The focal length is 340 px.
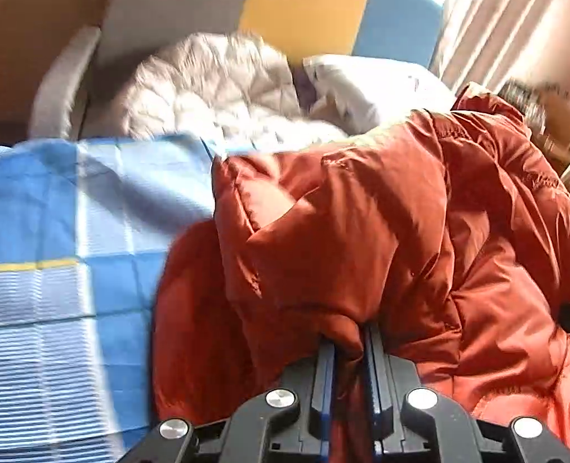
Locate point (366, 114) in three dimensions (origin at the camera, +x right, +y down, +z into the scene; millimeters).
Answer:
(170, -258, 707)

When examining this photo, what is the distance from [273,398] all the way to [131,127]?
21.65 inches

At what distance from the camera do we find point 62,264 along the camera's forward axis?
0.725ft

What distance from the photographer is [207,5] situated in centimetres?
74.1

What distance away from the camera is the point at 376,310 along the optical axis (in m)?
0.113

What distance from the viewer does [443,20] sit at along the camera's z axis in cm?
104.7

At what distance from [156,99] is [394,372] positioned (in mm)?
647

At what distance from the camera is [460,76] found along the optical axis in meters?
1.286

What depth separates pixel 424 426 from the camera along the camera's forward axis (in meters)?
0.063

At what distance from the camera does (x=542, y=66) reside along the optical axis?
1.538 meters

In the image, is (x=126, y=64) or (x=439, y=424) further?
(x=126, y=64)

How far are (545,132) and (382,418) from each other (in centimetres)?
231.9

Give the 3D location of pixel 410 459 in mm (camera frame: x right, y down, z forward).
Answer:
(24, 48, 57)

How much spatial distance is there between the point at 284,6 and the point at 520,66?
1.607 m

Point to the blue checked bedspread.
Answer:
(11, 266)

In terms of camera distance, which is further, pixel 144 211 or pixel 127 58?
pixel 127 58

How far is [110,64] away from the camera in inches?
28.42

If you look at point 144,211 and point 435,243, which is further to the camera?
point 144,211

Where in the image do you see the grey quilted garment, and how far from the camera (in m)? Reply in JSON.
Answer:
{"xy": [212, 87], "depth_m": 0.691}
